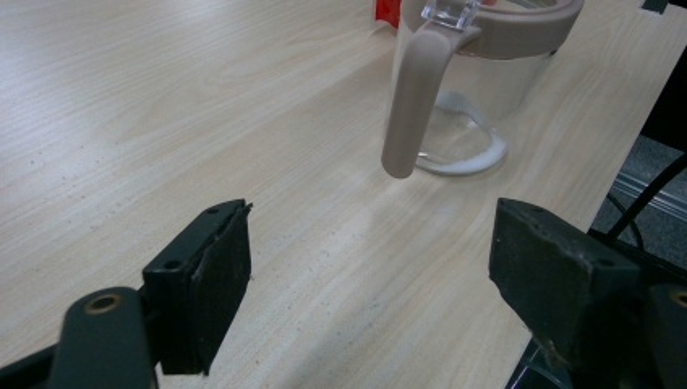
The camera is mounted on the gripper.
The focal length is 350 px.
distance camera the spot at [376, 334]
approx. 15.0 cm
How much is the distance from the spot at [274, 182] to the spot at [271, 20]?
approx. 20.8 cm
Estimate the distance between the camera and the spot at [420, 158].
approx. 21.1 cm
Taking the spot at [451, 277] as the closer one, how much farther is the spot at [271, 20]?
approx. 16.5 cm
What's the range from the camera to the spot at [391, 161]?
approx. 16.9 cm
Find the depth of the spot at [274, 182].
approx. 20.2 cm
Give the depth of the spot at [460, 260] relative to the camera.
approx. 17.5 cm
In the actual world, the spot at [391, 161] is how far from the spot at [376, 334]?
approx. 7.8 cm
